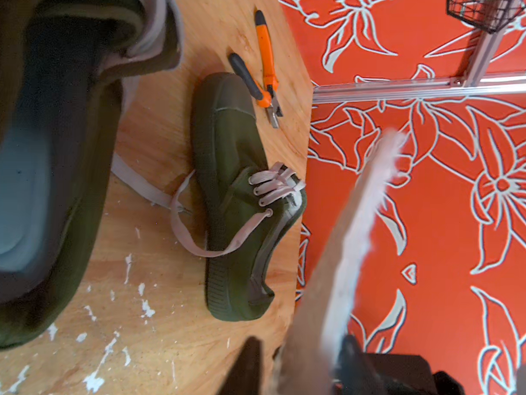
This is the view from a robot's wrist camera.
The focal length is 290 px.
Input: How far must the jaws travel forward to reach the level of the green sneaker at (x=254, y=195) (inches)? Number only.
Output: 7.8
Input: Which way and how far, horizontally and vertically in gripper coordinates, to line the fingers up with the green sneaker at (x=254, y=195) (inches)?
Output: left 1.7, down 2.2
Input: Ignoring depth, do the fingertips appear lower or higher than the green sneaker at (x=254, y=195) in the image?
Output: Lower.
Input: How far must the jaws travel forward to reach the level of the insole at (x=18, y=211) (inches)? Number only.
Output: 2.2
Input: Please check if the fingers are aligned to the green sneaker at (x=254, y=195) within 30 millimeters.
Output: No.
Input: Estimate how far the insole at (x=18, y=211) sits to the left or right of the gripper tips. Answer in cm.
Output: left 13.5
